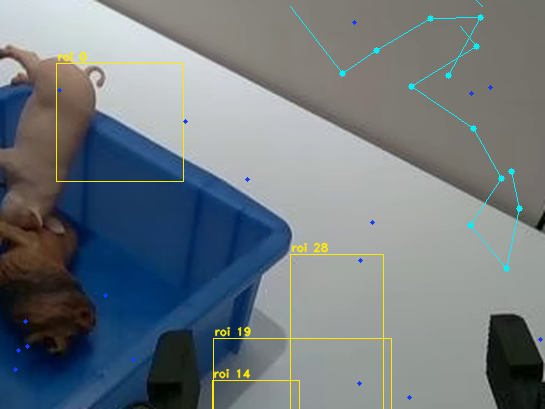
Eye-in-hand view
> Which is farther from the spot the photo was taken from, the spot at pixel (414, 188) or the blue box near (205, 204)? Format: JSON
{"value": "spot at pixel (414, 188)"}
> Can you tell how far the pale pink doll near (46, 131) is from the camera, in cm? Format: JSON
{"value_cm": 34.6}
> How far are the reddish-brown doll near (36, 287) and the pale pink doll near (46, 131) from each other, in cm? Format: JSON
{"value_cm": 7.6}
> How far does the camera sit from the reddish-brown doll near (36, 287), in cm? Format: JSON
{"value_cm": 32.4}
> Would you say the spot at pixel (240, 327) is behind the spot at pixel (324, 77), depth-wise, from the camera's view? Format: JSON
{"value": false}
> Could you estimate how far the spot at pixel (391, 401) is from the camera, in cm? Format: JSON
{"value_cm": 35.1}
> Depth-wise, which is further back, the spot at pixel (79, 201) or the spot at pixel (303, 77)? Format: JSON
{"value": "spot at pixel (303, 77)"}
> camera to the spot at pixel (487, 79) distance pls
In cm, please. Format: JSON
{"value_cm": 48.0}
